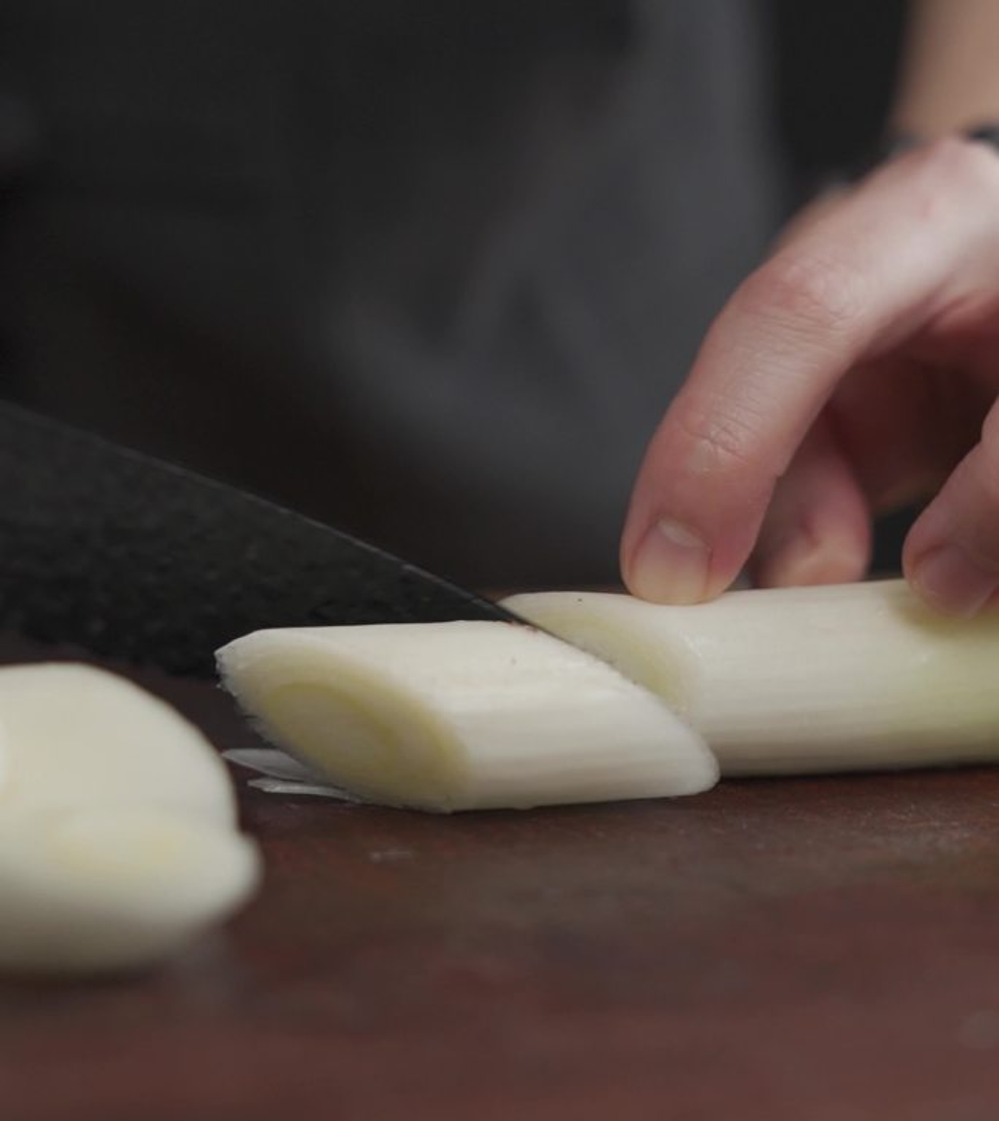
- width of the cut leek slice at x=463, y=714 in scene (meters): 0.026
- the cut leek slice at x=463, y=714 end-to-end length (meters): 0.067
